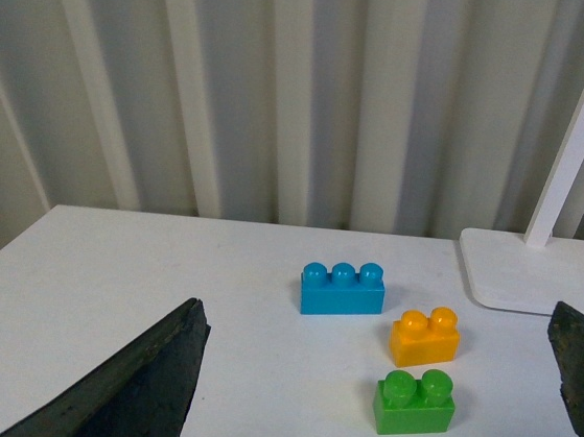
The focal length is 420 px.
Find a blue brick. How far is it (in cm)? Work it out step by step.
Position in the image: (337, 292)
Opposite edges: (301, 288), (383, 288)
Size in pixels = 383 - 301 = 82 px
Real size: about 9.5 cm
Distance = focal length * real size / size in pixels = 420 * 9.5 / 82 = 48.7 cm
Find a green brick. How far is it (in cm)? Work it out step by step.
Position in the image: (410, 405)
Opposite edges: (374, 403), (452, 400)
Size in pixels = sqrt((452 - 374)^2 + (403 - 400)^2) = 78 px
Real size: about 6.8 cm
Distance = focal length * real size / size in pixels = 420 * 6.8 / 78 = 36.6 cm
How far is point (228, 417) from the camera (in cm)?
38.2
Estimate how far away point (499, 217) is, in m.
0.703
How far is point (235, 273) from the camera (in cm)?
56.2
